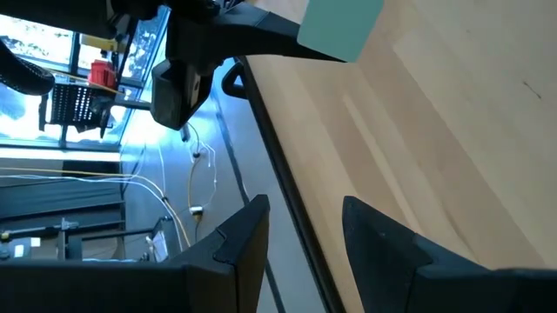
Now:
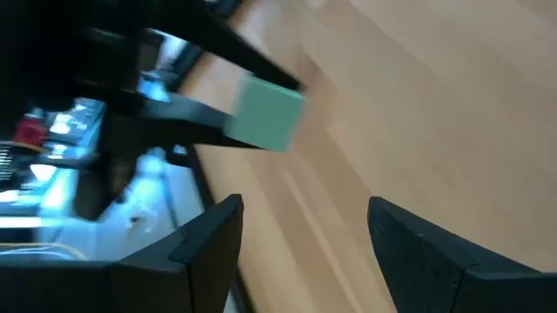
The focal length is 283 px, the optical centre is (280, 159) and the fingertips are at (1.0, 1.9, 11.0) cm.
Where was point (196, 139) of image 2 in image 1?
[265, 49]
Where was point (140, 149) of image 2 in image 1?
[212, 58]
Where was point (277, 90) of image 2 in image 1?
out of view
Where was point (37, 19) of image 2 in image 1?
out of view
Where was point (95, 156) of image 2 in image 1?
[169, 65]
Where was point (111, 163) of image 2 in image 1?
[186, 73]
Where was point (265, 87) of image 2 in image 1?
out of view
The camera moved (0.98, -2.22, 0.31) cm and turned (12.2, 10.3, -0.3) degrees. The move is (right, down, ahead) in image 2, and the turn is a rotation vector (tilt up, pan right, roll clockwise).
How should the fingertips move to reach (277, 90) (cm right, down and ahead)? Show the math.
Same point in image 1: out of view, so can't triangulate
Depth ~ 14.8 cm
Right of the camera = (x - centre x) * depth / focal length = (277 - 280) * 14.8 / 283 = -0.2 cm
Down from the camera = (y - centre y) * depth / focal length = (90 - 159) * 14.8 / 283 = -3.6 cm
Offset = (right, down, depth) - fingertips = (-0.2, -3.6, 14.8) - (1.0, 1.9, 11.0) = (-1.2, -5.5, 3.8) cm
Would closing now pinch that exact spot? no
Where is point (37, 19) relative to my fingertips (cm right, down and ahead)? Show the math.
Same point in image 1: out of view, so can't triangulate
Depth ~ 11.8 cm
Right of the camera ~ -10.3 cm
Down from the camera ~ -5.9 cm
Offset = (right, down, depth) - fingertips = (-10.3, -5.9, 11.8) - (1.0, 1.9, 11.0) = (-11.3, -7.8, 0.8) cm
Would closing now pinch that exact spot? no
